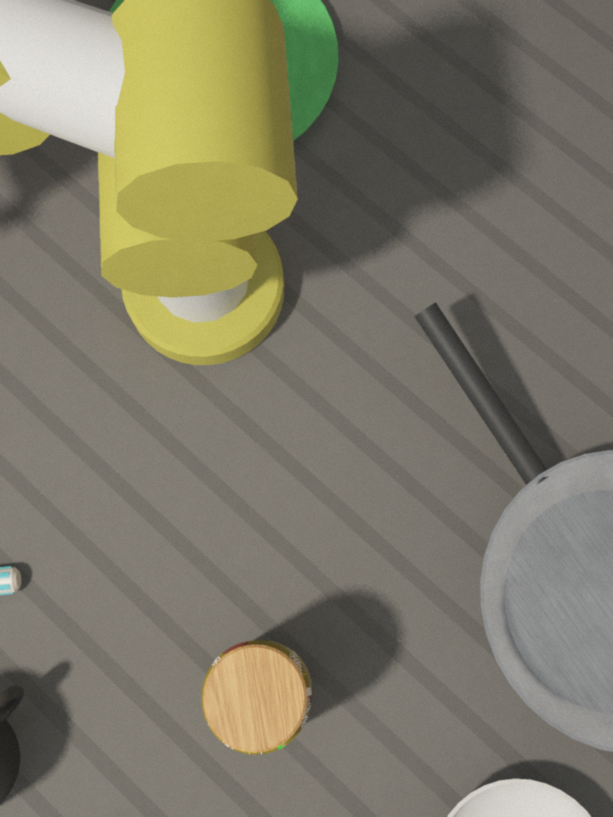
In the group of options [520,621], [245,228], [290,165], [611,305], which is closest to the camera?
[290,165]

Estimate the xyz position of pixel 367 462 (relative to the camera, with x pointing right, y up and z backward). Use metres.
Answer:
(0.053, -0.047, -0.858)

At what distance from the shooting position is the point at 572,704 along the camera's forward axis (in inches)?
31.65

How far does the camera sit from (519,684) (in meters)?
0.78

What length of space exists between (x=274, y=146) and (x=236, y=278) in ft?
0.53

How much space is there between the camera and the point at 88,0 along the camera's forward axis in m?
0.97

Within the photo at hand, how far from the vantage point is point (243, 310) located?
0.85m

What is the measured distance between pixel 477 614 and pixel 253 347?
302 millimetres

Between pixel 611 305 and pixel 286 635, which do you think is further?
pixel 611 305

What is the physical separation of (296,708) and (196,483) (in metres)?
0.24

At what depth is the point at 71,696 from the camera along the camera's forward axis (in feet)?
2.67

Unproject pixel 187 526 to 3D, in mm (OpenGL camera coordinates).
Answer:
(-103, -102, -846)

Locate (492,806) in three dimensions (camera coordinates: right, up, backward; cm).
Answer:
(14.8, -31.7, -78.2)

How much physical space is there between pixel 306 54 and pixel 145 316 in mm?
307

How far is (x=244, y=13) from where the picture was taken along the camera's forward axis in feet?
1.88

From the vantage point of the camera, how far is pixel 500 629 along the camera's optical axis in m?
0.80

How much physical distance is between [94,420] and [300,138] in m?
0.33

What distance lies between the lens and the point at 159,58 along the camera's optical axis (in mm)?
559

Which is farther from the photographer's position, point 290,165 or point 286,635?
point 286,635

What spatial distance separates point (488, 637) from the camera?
2.554 feet

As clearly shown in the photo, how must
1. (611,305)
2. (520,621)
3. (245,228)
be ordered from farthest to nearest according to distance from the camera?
(611,305)
(520,621)
(245,228)

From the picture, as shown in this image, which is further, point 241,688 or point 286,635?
point 286,635

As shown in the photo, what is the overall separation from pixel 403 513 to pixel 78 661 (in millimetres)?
301
